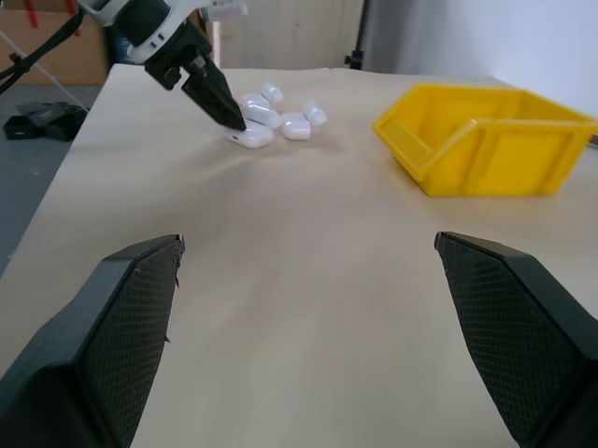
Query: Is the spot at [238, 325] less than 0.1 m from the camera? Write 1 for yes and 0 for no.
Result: 0
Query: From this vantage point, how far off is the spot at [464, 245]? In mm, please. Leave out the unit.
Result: 89
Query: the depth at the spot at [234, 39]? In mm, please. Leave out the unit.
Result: 914
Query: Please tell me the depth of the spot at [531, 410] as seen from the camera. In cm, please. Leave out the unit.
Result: 6.5
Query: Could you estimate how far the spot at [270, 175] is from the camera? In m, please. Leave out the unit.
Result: 0.352
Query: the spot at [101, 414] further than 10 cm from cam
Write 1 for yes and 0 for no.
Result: 0
